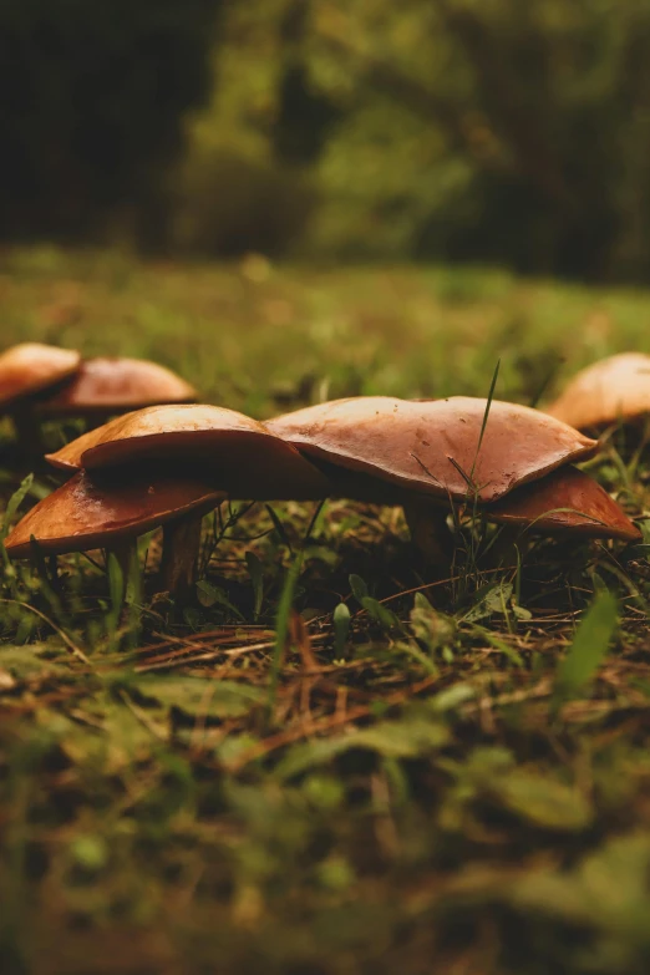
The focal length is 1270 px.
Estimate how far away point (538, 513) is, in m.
0.357
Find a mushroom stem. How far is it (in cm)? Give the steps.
Location: (181, 554)
Opposite edges: (173, 597), (189, 512)
Apparent span = √((189 − 173)² + (597 − 512)²) = 86 px
Physical span ≈ 2.6 cm
Distance = focal length × physical span ÷ apparent span = 1270 × 2.6 ÷ 86 = 38.4 cm
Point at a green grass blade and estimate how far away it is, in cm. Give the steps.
Location: (587, 648)
Opposite edges: (555, 707), (612, 593)
Apparent span = √((612 − 555)² + (707 − 593)²) = 127 px
Physical span ≈ 3.0 cm
Distance = focal length × physical span ÷ apparent span = 1270 × 3.0 ÷ 127 = 30.0 cm
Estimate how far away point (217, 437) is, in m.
0.338
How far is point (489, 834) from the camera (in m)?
0.271
